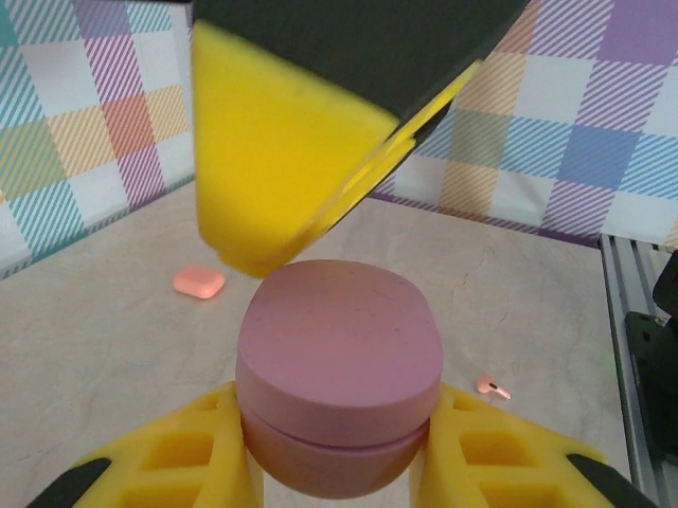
Please identify which of the salmon case near [199, 283] and the lilac case near [337, 349] is nearest the camera.
Answer: lilac case
Next: pixel [33, 398] or pixel [510, 88], which is closer to the camera?
Answer: pixel [33, 398]
Which of these two is further from the camera: pixel [617, 95], pixel [391, 488]?
Answer: pixel [617, 95]
I'd like to know the distance between the salmon case near [199, 283] and the lilac case near [337, 349]. Answer in cm. Just the number.
Answer: 46.1
If you measured straight from pixel [617, 95] to pixel [43, 187] with a ruler, what would you get? Answer in cm. Just the number.
Answer: 81.4
Which lies at a shorter distance from the camera: pixel [622, 469] or pixel [257, 360]?
Answer: pixel [257, 360]
